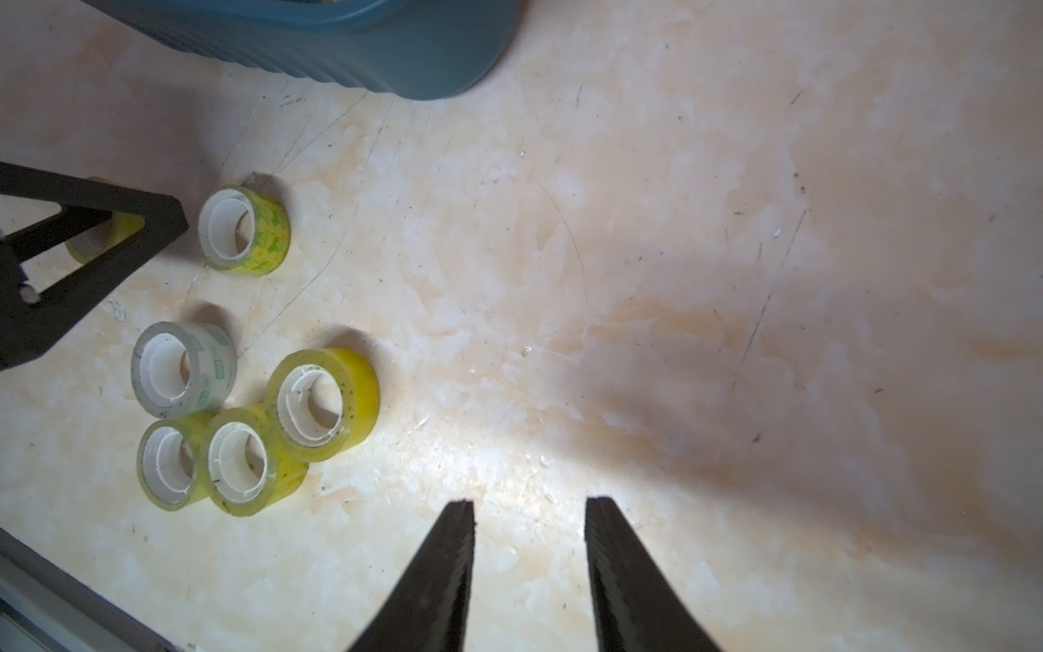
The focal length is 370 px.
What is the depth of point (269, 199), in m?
0.19
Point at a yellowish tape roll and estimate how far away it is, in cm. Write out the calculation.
Pixel: (313, 440)
Endpoints: (271, 421), (377, 379)
Apparent size = √((377 - 271)² + (421 - 379)²) = 114 px
Actual size ≈ 5.1 cm
Depth = focal length · actual size / apparent size = 370 · 5.1 / 114 = 16.6 cm
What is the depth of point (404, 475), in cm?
17.4
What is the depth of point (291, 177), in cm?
19.5
